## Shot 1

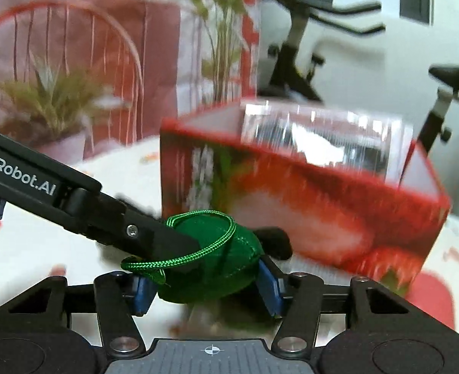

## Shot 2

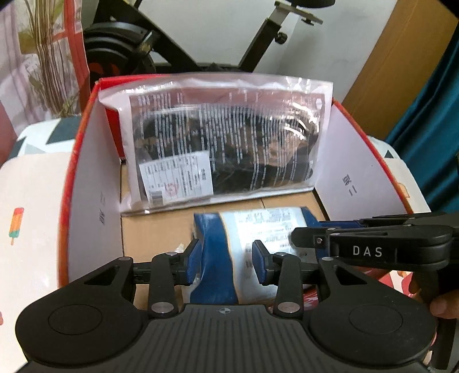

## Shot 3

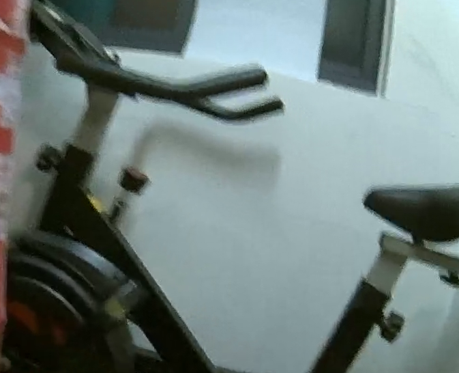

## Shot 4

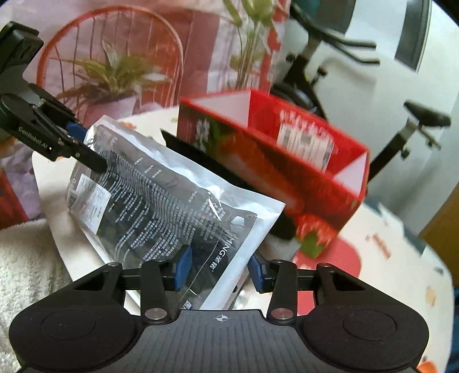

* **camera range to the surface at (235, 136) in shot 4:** 30.6 centimeters.
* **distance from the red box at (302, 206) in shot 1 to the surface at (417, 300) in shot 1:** 19.3 centimeters.
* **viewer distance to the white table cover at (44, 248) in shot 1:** 28.9 centimeters.
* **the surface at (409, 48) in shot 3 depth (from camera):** 118.6 centimeters.
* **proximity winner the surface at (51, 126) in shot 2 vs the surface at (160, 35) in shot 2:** The surface at (51, 126) in shot 2.
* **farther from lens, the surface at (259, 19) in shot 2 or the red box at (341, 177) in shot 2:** The surface at (259, 19) in shot 2.
